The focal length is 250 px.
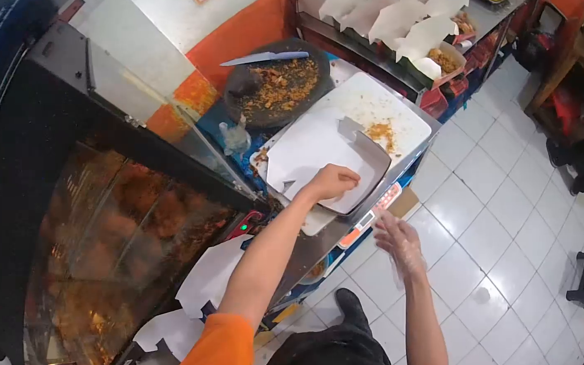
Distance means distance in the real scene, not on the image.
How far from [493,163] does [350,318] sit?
4.431 feet

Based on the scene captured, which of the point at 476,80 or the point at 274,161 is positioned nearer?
the point at 274,161

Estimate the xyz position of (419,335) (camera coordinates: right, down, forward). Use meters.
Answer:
(0.247, 0.298, 0.384)

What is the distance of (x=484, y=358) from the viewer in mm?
959

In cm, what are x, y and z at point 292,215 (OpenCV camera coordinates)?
(0.1, 6.2, 47.4)

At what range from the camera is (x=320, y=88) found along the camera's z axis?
28.20 inches

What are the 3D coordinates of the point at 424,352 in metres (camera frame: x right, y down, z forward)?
(0.250, 0.324, 0.355)

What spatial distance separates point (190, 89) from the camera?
31.21 inches

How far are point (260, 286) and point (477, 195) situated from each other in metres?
1.48

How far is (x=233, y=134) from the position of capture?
770 mm

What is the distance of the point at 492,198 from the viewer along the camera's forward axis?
1.22 meters

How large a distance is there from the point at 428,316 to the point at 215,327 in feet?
1.31

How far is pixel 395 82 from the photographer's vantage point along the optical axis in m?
0.74

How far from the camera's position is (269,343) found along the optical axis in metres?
1.30

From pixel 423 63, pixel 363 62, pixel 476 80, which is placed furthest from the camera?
pixel 476 80

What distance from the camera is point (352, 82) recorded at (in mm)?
733

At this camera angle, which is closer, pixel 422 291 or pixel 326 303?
pixel 422 291

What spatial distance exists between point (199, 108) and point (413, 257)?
83.9 centimetres

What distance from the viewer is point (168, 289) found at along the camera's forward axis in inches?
22.42

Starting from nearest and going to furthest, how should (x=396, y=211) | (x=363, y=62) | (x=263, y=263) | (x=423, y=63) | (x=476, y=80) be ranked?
(x=263, y=263), (x=423, y=63), (x=363, y=62), (x=396, y=211), (x=476, y=80)

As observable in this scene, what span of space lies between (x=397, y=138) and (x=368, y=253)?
3.065 ft

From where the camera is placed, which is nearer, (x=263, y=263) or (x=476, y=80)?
(x=263, y=263)

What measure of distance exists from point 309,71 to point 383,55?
26.0 centimetres
